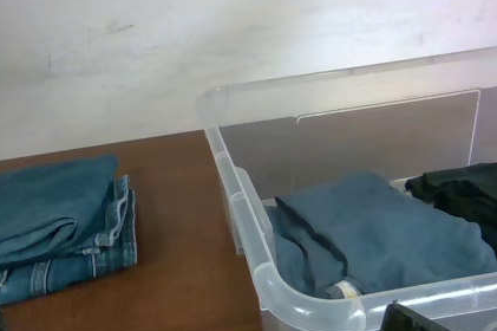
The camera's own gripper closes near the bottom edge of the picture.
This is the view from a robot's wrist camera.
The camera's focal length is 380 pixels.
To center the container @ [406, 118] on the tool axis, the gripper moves 217mm to the right and 34mm down.
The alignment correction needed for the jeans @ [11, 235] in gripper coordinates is 159mm to the left and 105mm down.
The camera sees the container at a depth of 395mm.
